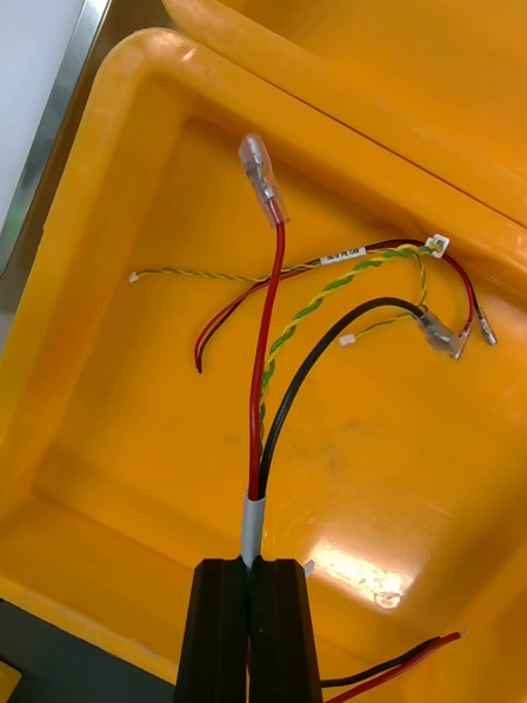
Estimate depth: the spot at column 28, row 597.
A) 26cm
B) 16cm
A
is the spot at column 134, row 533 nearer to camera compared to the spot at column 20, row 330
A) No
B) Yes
A
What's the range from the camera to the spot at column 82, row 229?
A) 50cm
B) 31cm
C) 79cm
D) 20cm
D
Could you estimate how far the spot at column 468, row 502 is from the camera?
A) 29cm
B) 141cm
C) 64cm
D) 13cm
A
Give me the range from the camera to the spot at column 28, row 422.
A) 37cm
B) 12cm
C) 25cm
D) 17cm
C
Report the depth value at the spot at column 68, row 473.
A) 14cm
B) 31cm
B
